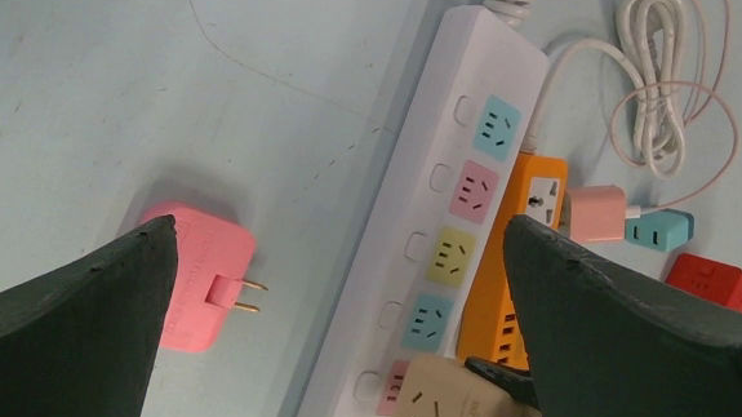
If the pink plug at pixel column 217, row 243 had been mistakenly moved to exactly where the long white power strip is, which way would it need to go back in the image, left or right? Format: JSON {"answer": "left"}
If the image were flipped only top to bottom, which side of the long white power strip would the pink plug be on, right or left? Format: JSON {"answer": "left"}
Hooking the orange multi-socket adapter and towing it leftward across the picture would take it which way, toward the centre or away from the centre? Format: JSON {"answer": "toward the centre"}
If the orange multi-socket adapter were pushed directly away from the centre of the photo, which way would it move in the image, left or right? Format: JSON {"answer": "right"}
